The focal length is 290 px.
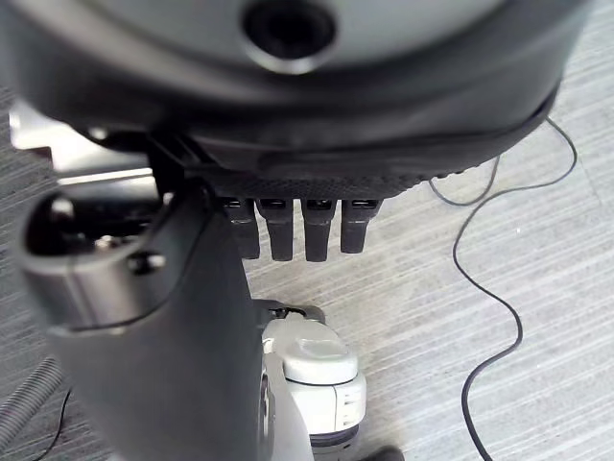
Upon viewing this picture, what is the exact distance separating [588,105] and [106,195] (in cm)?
91.0

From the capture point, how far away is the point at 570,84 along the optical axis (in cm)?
61.8

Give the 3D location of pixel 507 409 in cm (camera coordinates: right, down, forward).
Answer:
(39.4, 32.6, 56.2)

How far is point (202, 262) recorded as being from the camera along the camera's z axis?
65 mm

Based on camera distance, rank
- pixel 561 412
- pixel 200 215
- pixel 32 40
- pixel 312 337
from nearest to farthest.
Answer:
pixel 32 40 → pixel 200 215 → pixel 312 337 → pixel 561 412

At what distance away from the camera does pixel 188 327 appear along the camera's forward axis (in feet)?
0.20

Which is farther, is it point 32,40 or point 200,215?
point 200,215

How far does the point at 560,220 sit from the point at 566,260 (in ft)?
0.28

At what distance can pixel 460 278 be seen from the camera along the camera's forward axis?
583 mm

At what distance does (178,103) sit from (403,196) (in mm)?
594

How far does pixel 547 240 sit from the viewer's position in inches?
23.31

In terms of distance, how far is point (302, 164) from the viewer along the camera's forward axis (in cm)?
6.2

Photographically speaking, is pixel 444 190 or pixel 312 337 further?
pixel 444 190

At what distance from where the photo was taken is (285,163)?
61 mm

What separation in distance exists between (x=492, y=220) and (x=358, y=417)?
1.668ft

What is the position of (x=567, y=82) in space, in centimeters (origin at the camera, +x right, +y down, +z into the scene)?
(57.3, -35.2, 61.8)

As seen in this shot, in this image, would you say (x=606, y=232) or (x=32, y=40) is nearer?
(x=32, y=40)

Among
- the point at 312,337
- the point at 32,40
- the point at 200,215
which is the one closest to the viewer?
the point at 32,40

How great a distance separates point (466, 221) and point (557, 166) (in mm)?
235

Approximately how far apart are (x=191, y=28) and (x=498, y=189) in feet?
2.31

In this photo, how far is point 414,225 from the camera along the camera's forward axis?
589mm

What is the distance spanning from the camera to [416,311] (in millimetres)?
579

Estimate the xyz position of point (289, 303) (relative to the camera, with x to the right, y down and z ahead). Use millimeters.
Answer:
(-34, 125, 585)
